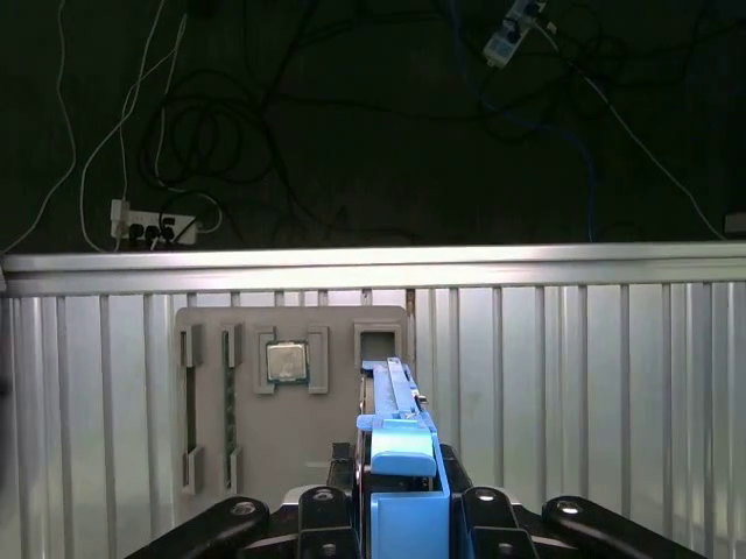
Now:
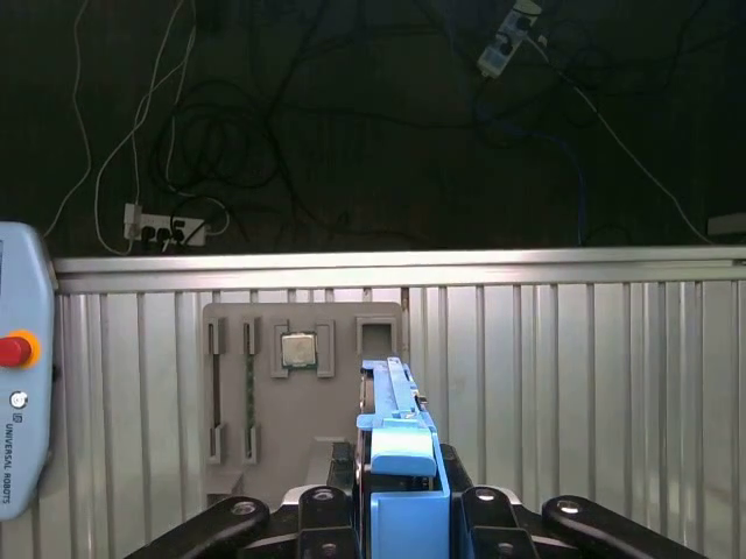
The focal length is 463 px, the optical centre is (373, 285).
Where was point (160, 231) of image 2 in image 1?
[148, 228]
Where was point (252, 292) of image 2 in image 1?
[233, 295]
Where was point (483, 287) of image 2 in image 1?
[500, 288]
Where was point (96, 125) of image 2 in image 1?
[81, 116]
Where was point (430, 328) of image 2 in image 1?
[439, 336]
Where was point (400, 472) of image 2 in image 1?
moved
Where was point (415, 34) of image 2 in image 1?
[417, 21]
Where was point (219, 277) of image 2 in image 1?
[195, 277]
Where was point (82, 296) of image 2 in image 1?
[35, 299]
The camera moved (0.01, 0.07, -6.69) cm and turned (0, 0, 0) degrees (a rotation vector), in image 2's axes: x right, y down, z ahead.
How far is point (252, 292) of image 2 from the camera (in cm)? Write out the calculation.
Same point in image 1: (233, 295)
Lens distortion: small
Without the rotation = (233, 295) rotated by (0, 0, 0) degrees = (233, 295)
Disparity in x = 233 - 252 = -19 px
Pixels from centre = 233 - 373 = -140 px
Depth = (focal length * move right - pixels from centre * move ahead) / disparity = (463 * 0.01 - (-140) * (-6.69)) / (-19) = (4.63 - 936.6) / (-19) = -931.97 / (-19) = 49.1 cm
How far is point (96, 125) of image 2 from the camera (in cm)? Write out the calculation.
Same point in image 1: (81, 116)
Lens distortion: small
Without the rotation = (81, 116) rotated by (0, 0, 0) degrees = (81, 116)
Disparity in x = 81 - 96 = -15 px
Pixels from centre = 81 - 373 = -292 px
Depth = (focal length * move right - pixels from centre * move ahead) / disparity = (463 * 0.01 - (-292) * (-6.69)) / (-15) = (4.63 - 1953.48) / (-15) = -1948.85 / (-15) = 129.9 cm
